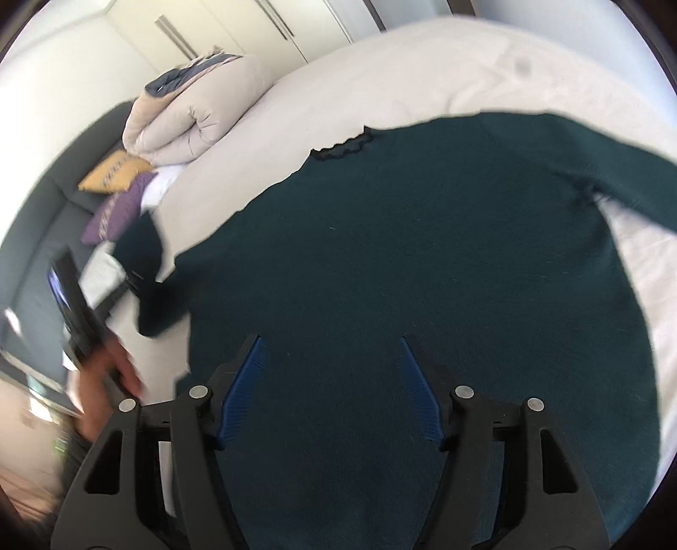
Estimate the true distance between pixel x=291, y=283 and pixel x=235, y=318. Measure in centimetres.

Looks like 9.1 centimetres.

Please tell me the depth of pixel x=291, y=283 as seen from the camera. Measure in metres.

I'd say 0.304 metres.

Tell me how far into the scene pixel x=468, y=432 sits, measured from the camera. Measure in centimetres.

It's about 5.3 centimetres away.

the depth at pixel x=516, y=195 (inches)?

It's about 7.4 inches away.

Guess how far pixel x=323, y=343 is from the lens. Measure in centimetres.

Around 23.8 centimetres.

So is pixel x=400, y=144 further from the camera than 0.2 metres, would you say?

Yes.

